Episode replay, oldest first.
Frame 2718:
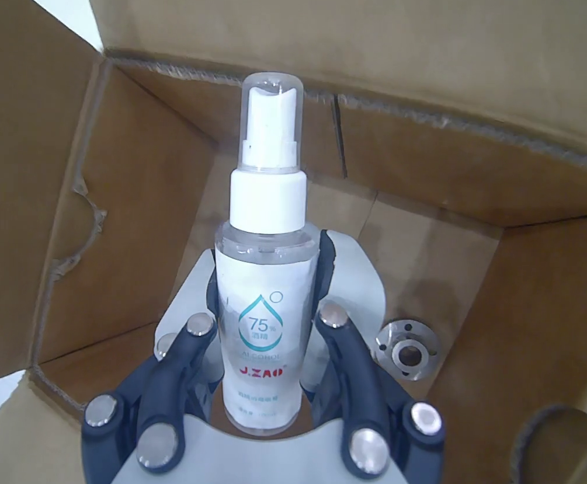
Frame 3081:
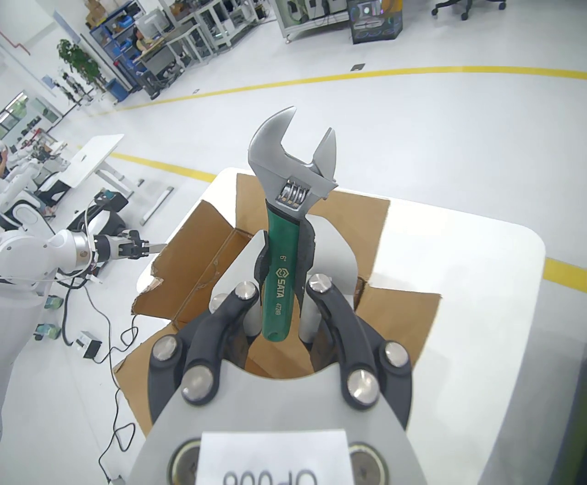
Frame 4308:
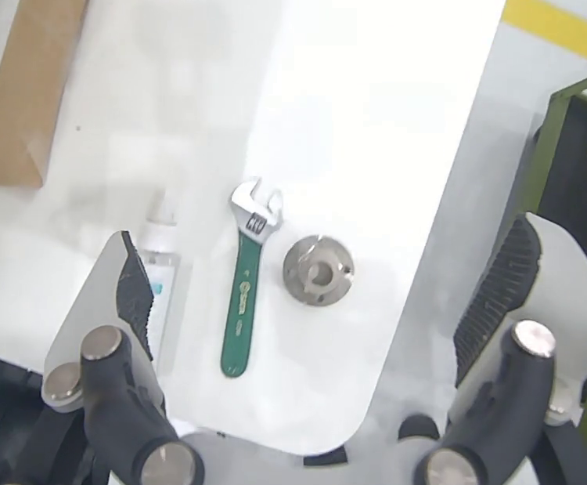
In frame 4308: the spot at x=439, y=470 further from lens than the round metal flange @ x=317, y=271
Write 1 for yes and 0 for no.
0
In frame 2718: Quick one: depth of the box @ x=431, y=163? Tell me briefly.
About 17.8 cm from the camera.
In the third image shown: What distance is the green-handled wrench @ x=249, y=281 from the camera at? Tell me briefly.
29.6 cm.
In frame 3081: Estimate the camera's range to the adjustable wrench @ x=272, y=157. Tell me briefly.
Approximately 10.6 cm.
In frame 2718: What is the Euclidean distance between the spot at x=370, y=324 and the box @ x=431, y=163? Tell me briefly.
It's about 12.8 cm.
